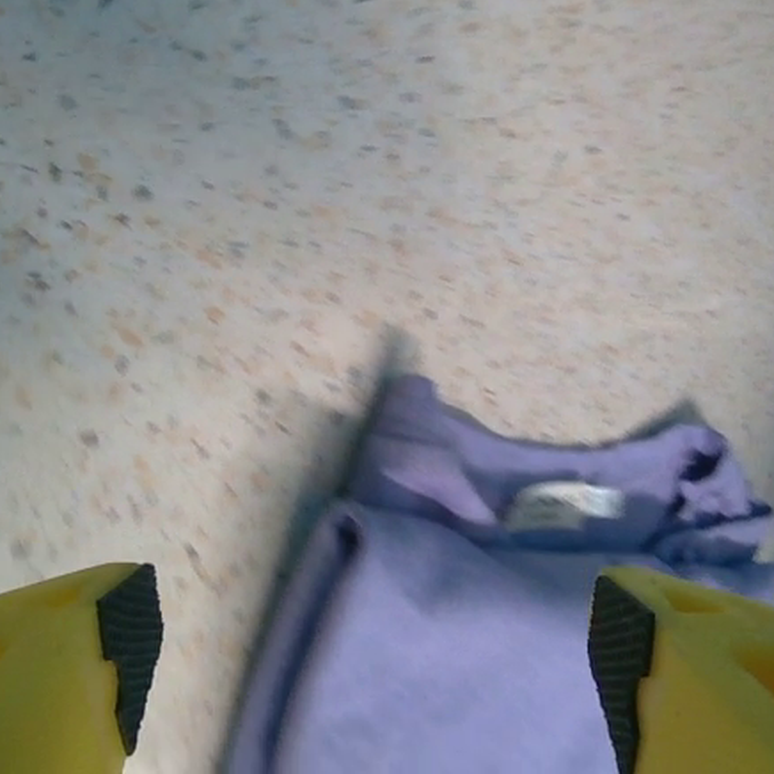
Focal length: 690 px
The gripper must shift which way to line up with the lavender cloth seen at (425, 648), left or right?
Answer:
right
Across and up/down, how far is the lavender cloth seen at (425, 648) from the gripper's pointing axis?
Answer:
1.3 cm to the right, 6.1 cm down
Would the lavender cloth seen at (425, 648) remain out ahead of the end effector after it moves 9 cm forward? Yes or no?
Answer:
no
